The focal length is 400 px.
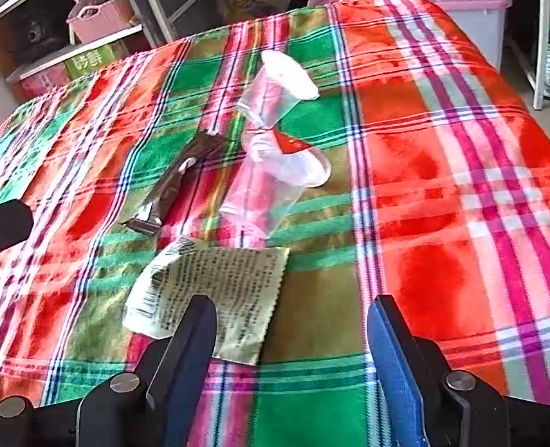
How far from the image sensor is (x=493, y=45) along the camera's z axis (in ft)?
2.69

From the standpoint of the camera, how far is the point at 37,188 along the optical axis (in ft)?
0.99

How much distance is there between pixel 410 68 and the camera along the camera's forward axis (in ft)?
0.84

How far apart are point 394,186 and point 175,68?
268 mm

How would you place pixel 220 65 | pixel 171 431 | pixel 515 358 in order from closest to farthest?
pixel 171 431 → pixel 515 358 → pixel 220 65

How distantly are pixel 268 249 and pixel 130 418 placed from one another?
123 millimetres

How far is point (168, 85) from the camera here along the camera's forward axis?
34.3cm

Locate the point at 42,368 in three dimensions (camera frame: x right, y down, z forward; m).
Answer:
(-0.126, 0.079, 0.178)

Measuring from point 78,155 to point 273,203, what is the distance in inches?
8.36

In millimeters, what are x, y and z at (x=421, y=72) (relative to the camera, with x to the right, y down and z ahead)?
(102, -105, 249)

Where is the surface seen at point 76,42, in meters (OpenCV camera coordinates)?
(-0.632, -0.562, 1.040)

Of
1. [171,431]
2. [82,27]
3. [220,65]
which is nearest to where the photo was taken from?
[171,431]

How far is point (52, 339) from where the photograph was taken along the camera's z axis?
0.622ft

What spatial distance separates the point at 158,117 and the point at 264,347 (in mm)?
232

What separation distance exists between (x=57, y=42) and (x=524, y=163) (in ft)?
4.54

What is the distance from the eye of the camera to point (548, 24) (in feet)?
2.34

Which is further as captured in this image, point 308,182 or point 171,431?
point 308,182

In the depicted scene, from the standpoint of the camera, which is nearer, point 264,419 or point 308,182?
point 264,419

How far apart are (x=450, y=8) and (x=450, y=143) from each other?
2.660ft

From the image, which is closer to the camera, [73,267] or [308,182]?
[308,182]

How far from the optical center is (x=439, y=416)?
70 millimetres

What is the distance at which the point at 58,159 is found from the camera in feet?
1.07

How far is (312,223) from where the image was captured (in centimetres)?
19.0
